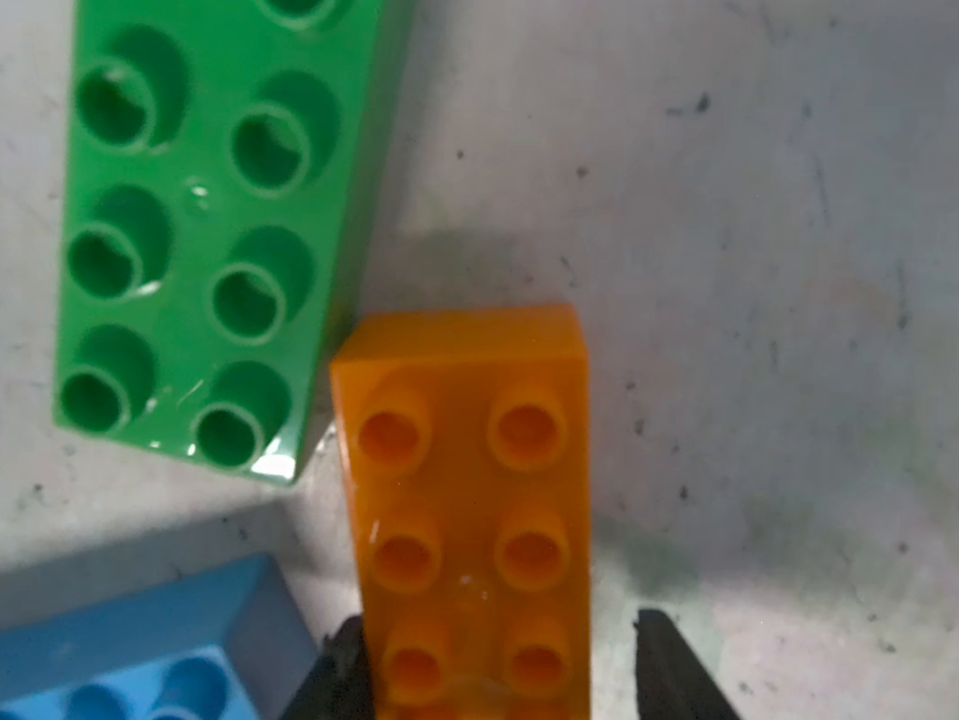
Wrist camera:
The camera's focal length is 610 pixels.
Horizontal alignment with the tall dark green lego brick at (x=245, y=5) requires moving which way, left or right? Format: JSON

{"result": "left"}

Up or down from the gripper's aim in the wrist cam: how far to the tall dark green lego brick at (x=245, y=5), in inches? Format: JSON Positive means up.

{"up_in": 3.3}

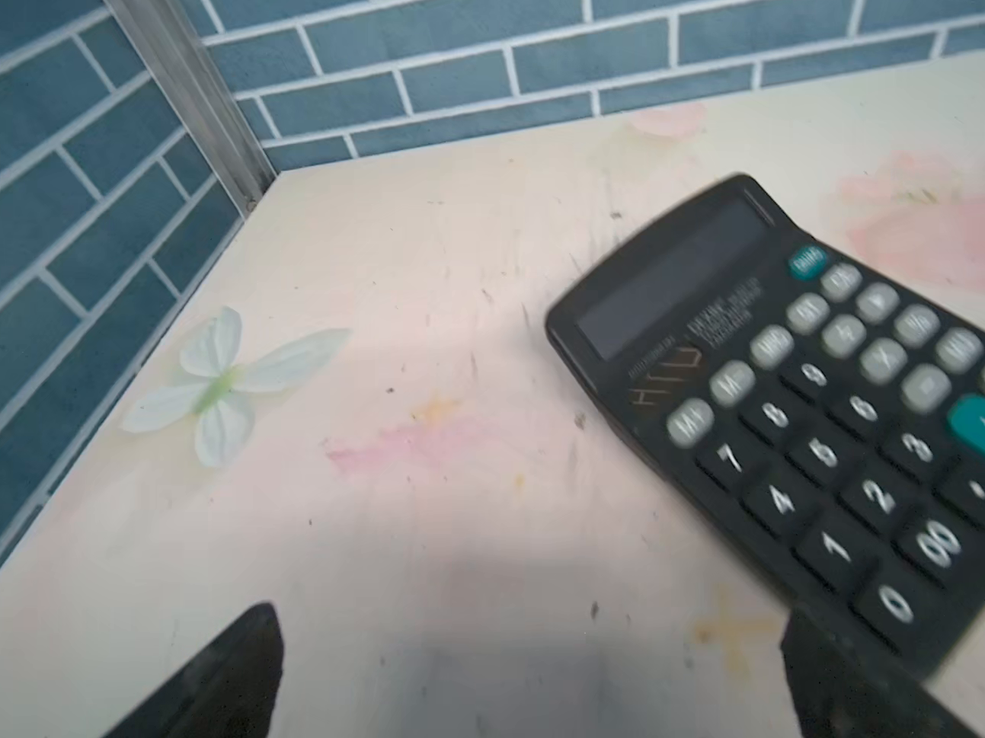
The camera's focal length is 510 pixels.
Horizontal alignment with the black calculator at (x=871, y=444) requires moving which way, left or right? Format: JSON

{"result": "right"}

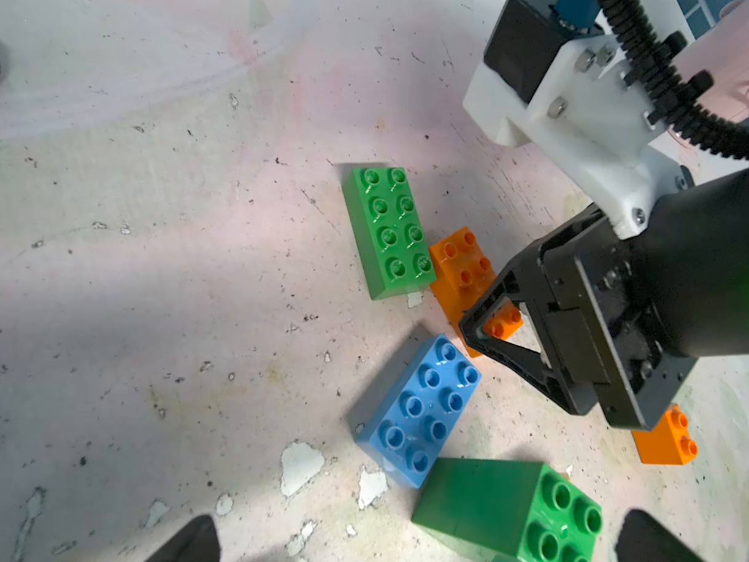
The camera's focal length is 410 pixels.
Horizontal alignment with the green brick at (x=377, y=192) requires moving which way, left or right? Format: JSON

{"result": "left"}

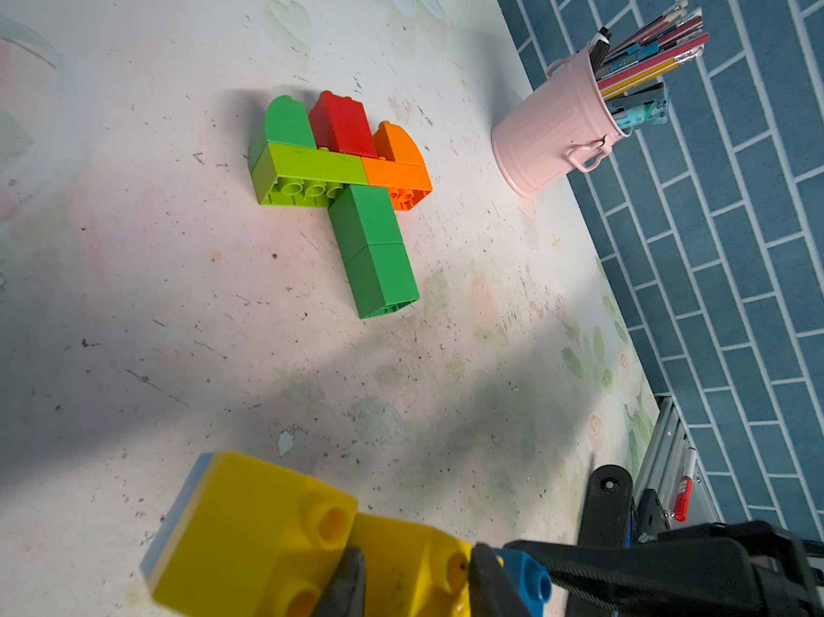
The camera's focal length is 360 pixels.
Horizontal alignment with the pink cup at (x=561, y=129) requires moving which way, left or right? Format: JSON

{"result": "right"}

